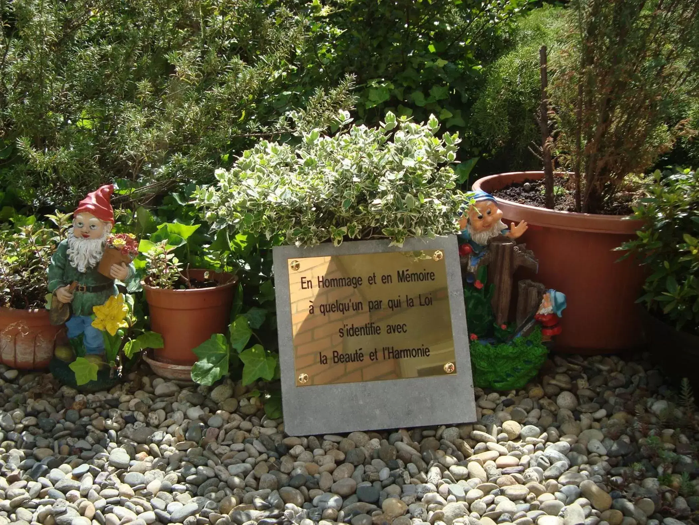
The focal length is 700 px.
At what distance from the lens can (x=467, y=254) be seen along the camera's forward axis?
3.22 meters

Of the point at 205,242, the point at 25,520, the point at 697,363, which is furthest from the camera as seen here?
the point at 205,242

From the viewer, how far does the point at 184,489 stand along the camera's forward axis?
2.57 meters

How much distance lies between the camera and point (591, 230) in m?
3.19

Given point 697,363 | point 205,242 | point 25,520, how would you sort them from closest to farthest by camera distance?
point 25,520 < point 697,363 < point 205,242

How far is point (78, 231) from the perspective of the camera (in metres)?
2.89

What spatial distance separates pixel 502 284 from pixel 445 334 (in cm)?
42

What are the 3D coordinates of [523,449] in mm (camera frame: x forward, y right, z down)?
(2777, 687, 739)

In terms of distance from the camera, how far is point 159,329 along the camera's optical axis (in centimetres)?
318

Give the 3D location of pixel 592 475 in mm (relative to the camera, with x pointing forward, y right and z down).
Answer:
(2625, 906, 795)

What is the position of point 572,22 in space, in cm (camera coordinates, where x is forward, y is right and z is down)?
(329, 104, -112)

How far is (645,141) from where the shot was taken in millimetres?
3285

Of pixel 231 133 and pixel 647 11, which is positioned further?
pixel 231 133

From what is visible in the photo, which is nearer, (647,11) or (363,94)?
(647,11)

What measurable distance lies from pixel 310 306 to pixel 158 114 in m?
1.46

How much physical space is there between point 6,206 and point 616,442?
134 inches

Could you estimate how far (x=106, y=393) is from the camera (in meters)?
3.13

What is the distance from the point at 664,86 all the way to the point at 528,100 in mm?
1065

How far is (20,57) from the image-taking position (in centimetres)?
365

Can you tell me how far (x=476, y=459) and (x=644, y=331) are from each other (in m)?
1.05

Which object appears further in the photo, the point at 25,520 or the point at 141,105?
the point at 141,105

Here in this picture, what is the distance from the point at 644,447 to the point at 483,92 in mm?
2325

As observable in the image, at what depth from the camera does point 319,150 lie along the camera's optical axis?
2.95 meters
